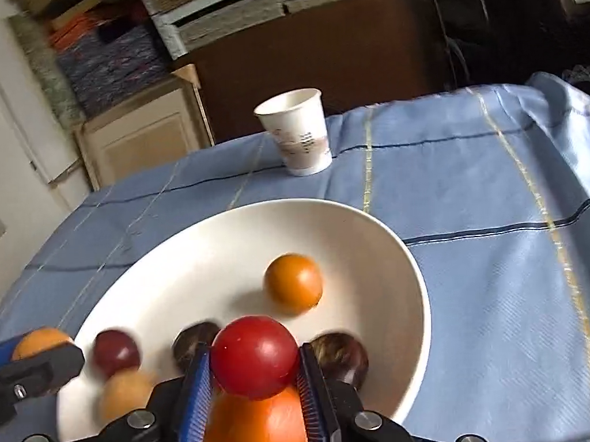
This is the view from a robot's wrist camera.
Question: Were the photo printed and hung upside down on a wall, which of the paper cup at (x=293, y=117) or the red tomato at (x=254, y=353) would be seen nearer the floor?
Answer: the paper cup

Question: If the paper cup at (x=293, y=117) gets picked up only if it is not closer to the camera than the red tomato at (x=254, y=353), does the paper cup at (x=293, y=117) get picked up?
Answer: yes

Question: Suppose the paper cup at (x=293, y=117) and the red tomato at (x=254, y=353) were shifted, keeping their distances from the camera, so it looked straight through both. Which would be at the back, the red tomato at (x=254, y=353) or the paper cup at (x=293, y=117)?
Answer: the paper cup

